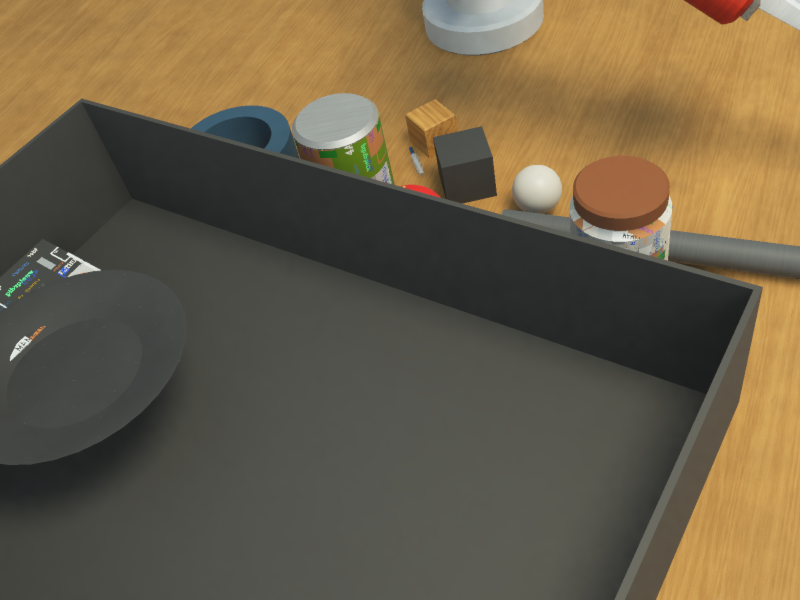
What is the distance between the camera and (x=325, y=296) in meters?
0.737

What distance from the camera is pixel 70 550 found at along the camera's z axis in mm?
613

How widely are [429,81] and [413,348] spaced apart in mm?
365

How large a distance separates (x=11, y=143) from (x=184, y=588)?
2.036 feet

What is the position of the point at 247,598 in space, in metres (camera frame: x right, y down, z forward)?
(-0.099, 0.194, 0.567)

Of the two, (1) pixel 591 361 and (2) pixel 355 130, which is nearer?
(1) pixel 591 361

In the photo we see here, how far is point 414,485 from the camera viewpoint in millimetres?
602

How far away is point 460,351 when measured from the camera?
0.674 m

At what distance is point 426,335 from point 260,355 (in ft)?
0.445

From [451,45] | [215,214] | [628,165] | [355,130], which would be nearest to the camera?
[628,165]

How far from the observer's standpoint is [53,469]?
2.175 feet

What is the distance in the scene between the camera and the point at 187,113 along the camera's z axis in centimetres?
96.4

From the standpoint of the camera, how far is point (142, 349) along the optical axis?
2.118 ft

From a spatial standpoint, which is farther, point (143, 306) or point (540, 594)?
point (143, 306)

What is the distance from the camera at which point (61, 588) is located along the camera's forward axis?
59.4 centimetres

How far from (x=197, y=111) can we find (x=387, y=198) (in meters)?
0.405

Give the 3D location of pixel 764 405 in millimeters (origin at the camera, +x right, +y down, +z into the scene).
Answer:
(252, 73, 602)
